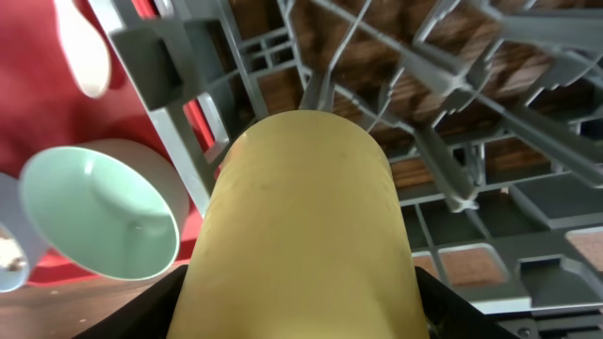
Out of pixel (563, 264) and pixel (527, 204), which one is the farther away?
pixel (527, 204)
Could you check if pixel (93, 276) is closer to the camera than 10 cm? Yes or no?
no
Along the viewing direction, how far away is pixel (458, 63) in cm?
11.1 cm
